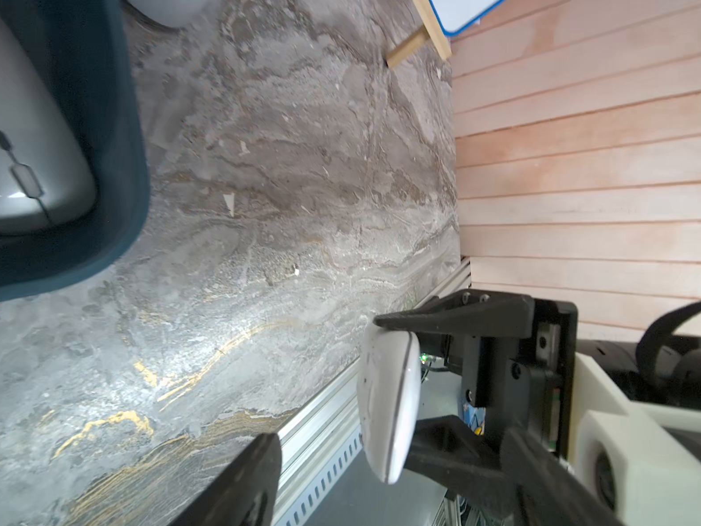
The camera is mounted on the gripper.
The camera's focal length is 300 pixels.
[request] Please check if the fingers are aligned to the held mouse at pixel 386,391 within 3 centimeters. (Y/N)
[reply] Y
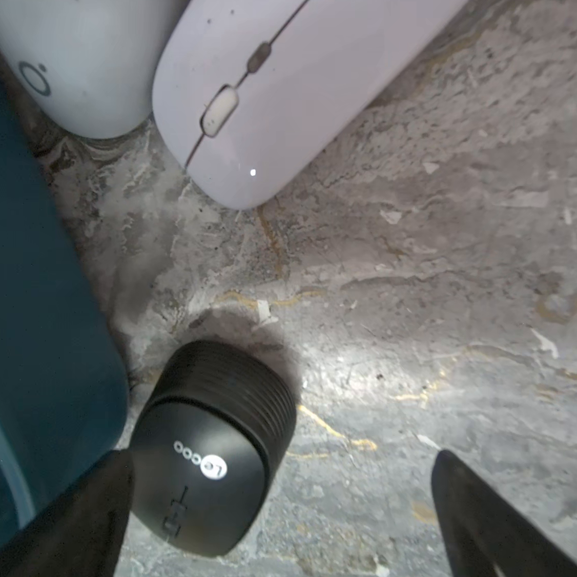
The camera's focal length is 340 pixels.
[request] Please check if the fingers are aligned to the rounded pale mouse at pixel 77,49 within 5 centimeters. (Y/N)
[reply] N
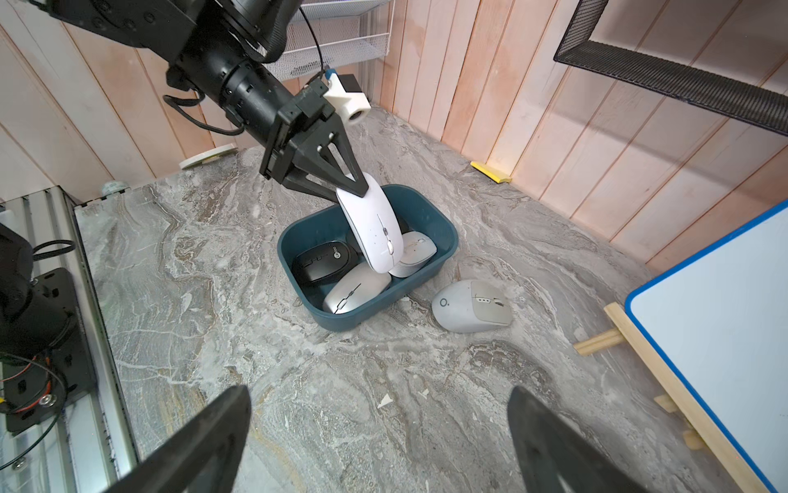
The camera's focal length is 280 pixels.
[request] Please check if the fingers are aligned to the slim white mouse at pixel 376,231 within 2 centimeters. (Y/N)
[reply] N
